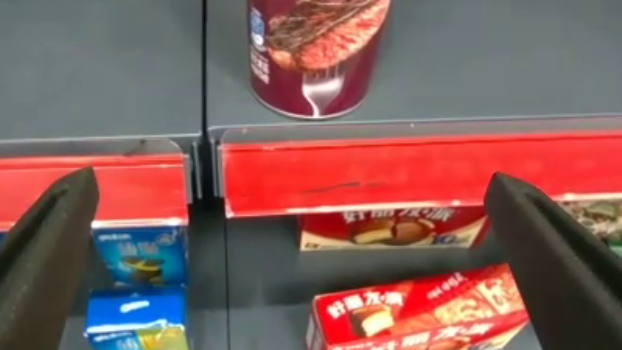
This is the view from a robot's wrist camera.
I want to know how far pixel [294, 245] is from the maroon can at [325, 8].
46.5 centimetres.
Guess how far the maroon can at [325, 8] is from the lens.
21.5 centimetres.
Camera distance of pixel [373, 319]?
49.8 centimetres.
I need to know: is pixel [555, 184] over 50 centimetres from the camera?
No.
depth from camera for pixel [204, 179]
26.3 centimetres.
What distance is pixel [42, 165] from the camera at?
24.0 centimetres.
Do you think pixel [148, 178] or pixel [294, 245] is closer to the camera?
Pixel [148, 178].
